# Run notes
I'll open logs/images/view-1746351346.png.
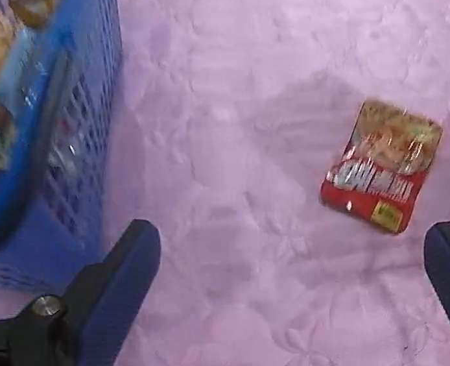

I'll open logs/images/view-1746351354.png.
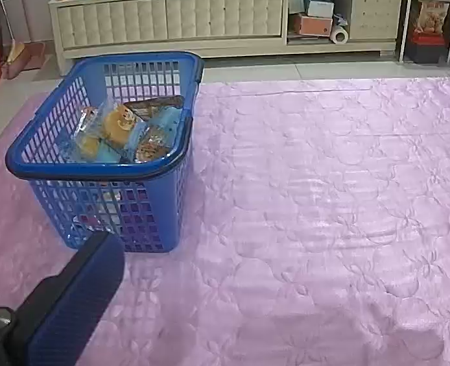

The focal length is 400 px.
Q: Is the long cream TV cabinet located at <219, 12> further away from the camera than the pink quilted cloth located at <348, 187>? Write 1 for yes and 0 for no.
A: 1
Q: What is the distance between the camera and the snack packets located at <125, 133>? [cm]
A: 47.7
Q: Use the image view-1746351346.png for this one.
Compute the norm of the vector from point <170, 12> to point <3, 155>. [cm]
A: 19.6
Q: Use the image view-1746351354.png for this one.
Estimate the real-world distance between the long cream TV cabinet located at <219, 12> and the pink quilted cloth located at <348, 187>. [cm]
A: 144.5
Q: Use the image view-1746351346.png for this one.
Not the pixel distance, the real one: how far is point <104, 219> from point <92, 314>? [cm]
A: 17.5
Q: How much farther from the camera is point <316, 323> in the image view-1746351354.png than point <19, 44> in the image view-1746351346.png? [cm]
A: 9.6
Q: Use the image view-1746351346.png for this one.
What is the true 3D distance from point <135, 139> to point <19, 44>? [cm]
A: 11.0
